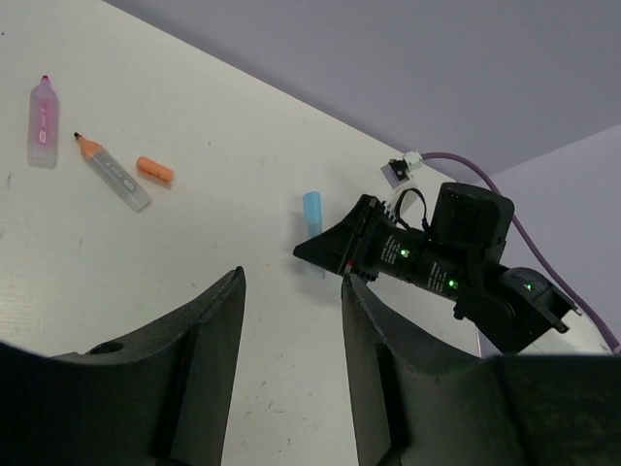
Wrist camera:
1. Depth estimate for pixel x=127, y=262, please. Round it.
Its depth is about 16 in.
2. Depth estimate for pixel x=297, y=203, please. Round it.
Its depth is about 23 in.
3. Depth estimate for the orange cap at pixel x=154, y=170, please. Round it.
Its depth is about 17 in.
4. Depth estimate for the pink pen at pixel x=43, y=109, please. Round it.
Its depth is about 15 in.
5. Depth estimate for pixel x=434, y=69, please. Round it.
Its depth is about 23 in.
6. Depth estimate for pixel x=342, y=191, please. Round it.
Its depth is about 25 in.
